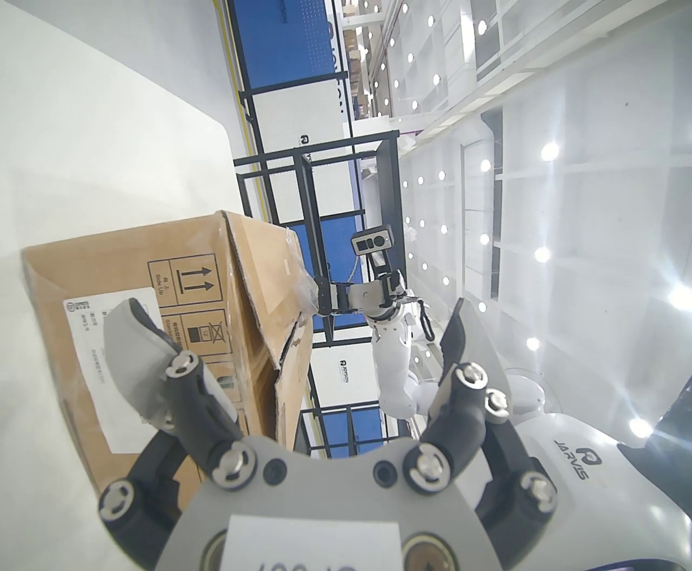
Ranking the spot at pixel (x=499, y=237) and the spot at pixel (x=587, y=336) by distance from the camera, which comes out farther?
The spot at pixel (x=499, y=237)

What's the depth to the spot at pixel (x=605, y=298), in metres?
Approximately 3.19 m

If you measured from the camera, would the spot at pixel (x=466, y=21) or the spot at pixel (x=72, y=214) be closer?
The spot at pixel (x=72, y=214)

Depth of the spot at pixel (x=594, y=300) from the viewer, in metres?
Approximately 3.33 m

